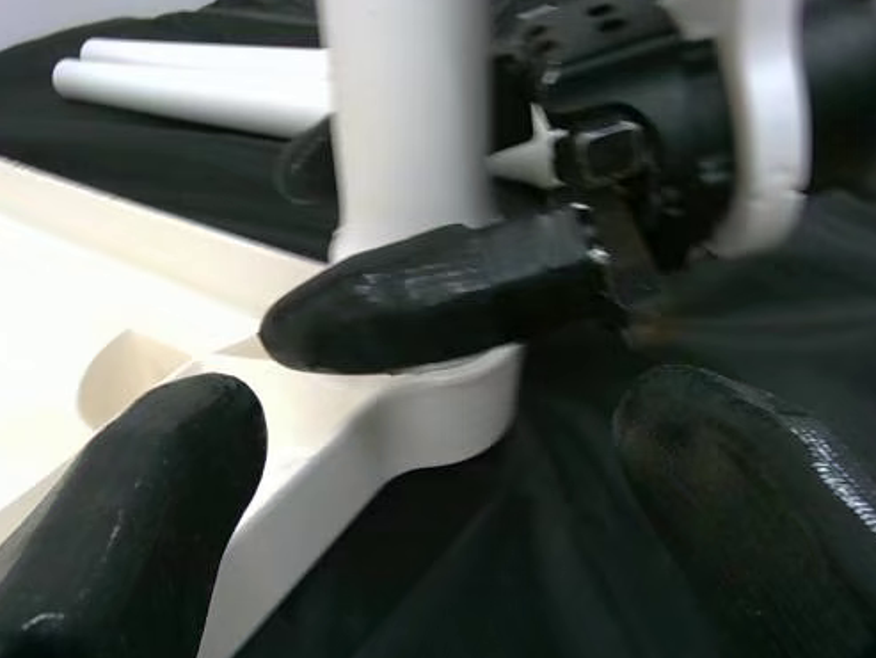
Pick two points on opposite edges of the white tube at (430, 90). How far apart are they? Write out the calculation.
Physical size ≈ 3.3 cm
Edges: (335, 96), (486, 88)
Size in the image = √((486 − 335)² + (96 − 88)²) = 151 px
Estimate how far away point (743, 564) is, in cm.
7.2
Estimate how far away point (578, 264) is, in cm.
13.0
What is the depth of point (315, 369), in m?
0.139
